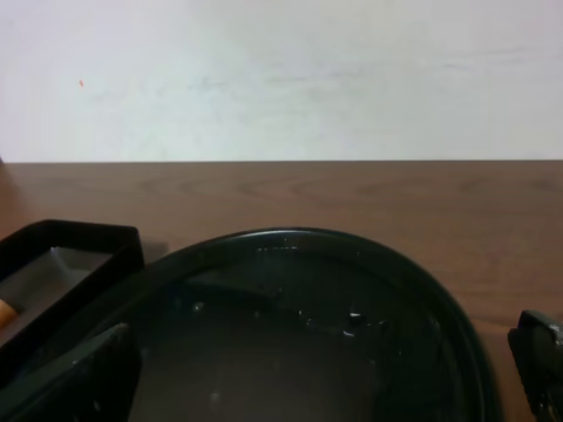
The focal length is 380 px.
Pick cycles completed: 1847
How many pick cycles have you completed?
1847 pick cycles.
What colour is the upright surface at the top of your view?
It is white.
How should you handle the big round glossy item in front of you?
Grip its rim gently and keep it level.
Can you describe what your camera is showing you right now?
I see a large, dark, shiny round dish or lid on a brown wood-grain surface, with a pale background behind it. A black-edged tray or box sits at the left with something orange-brown partly visible inside. Dark parts that look like my gripper's fingers show at the lower left and right edges.
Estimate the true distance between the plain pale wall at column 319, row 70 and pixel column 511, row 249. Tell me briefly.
Best guess: 36.4 cm.
